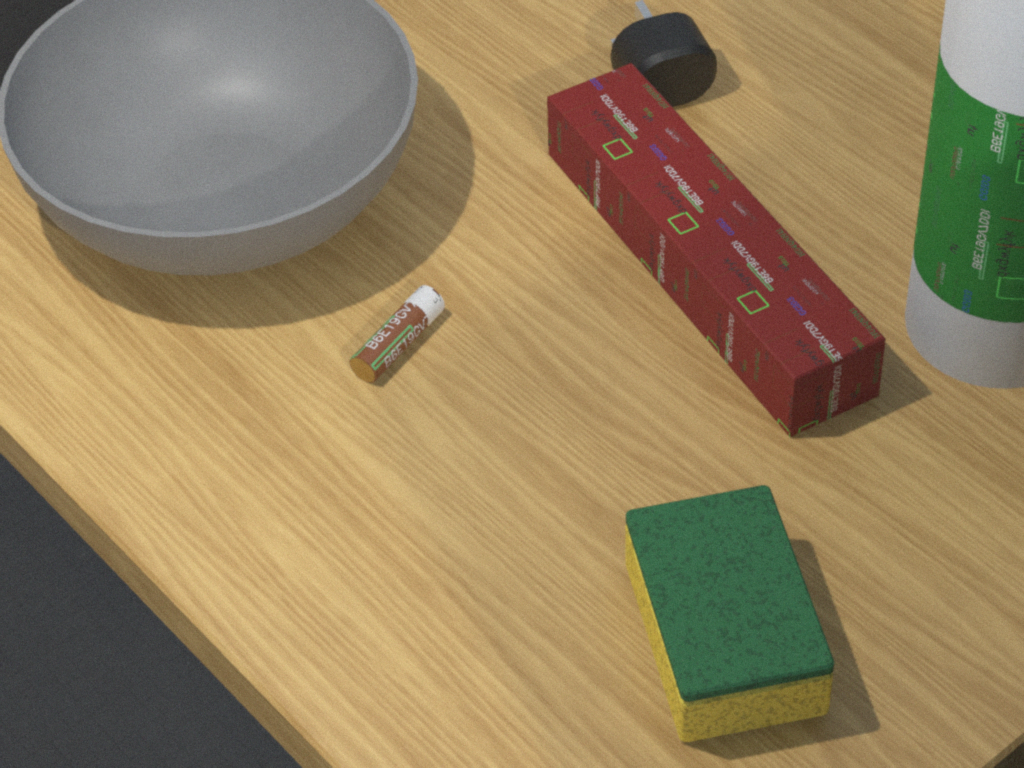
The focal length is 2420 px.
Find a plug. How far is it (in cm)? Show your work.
Location: (667, 54)
Edge pixels: (626, 27), (713, 81)
Size in the image = sqrt((713 - 626)**2 + (81 - 27)**2) = 102 px
True size ~ 4.8 cm
Distance from the camera = focal length * true size / size in the image = 2420 * 4.8 / 102 = 113.9 cm
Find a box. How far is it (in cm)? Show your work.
Location: (715, 250)
Edge pixels: (663, 288), (761, 204)
Size in the image = sqrt((761 - 663)**2 + (288 - 204)**2) = 129 px
True size ~ 5.6 cm
Distance from the camera = focal length * true size / size in the image = 2420 * 5.6 / 129 = 105.1 cm
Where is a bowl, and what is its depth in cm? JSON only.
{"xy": [208, 125], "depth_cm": 112.7}
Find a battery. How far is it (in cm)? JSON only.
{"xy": [397, 334], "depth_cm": 102.3}
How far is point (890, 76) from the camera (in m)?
1.143
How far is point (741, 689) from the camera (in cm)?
87.7
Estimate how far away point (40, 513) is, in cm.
209.6
